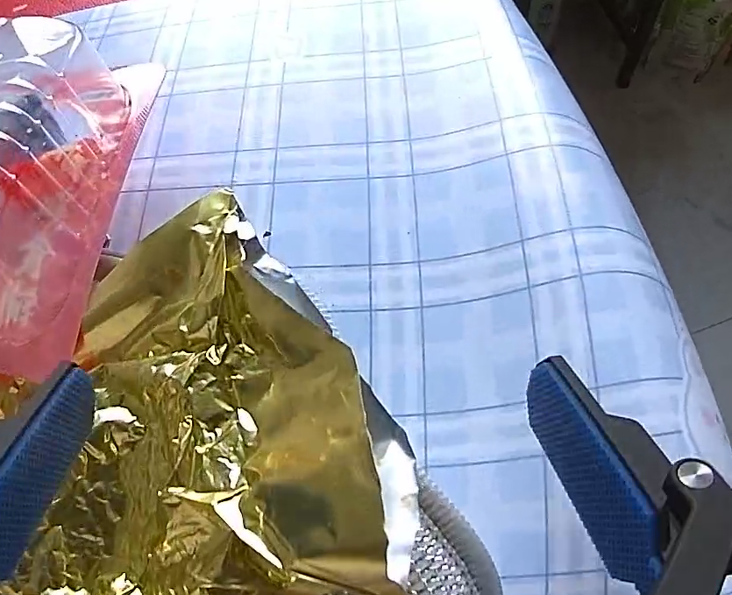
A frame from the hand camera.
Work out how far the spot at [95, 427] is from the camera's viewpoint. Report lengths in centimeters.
12.6

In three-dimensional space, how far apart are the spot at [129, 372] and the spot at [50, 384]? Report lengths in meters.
0.037

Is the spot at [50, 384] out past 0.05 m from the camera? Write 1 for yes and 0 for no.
1

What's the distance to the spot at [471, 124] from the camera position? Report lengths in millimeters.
191

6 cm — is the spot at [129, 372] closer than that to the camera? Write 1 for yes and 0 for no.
0

